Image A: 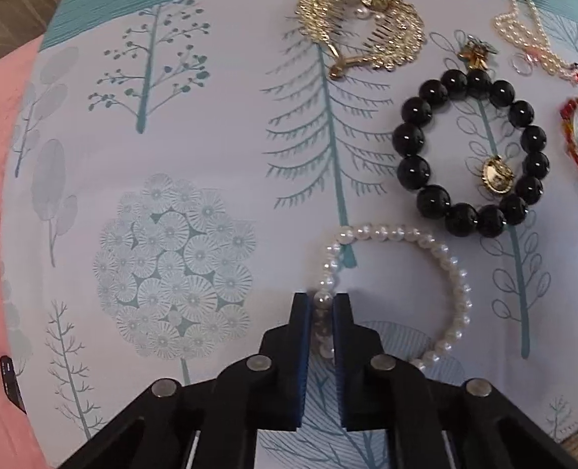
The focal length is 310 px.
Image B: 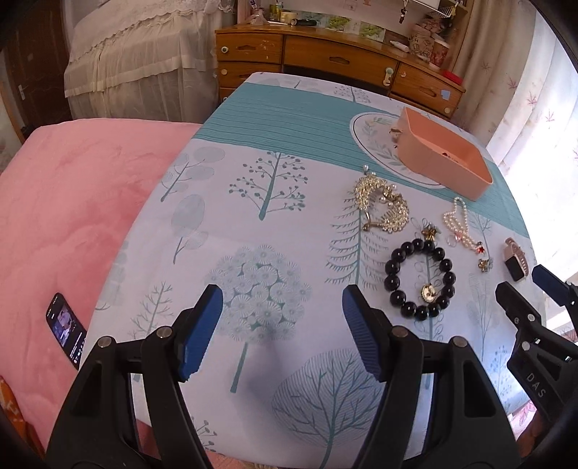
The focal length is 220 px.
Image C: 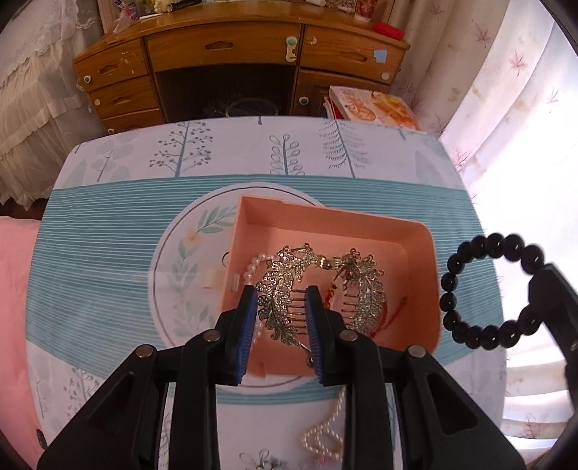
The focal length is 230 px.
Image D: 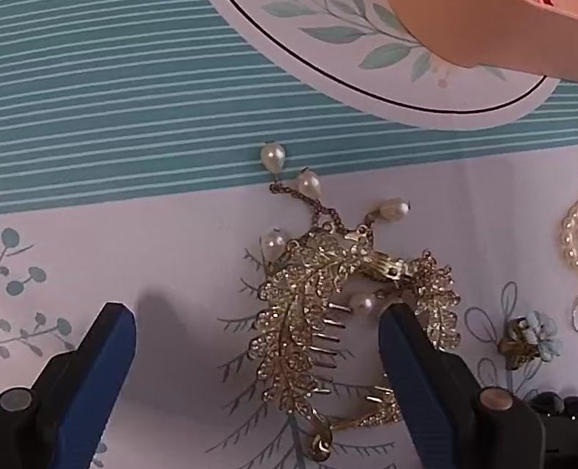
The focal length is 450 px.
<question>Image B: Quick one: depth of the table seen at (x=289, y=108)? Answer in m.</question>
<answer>0.344</answer>
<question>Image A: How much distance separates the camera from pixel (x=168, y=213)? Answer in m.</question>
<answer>0.140</answer>
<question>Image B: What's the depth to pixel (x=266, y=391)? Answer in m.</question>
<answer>0.132</answer>
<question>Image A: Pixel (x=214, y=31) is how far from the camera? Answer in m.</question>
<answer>0.150</answer>
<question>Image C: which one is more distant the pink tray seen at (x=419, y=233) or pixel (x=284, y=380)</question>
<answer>pink tray seen at (x=419, y=233)</answer>
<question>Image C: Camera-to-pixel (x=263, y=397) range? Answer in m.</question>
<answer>0.154</answer>
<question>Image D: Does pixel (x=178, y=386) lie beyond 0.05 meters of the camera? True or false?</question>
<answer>True.</answer>
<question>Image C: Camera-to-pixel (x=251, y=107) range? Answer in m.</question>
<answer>0.914</answer>
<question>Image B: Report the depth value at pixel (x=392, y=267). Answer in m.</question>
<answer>0.182</answer>
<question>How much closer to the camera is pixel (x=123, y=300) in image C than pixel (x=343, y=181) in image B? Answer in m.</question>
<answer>0.081</answer>
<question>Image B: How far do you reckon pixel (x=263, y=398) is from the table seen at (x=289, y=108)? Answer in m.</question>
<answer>0.396</answer>
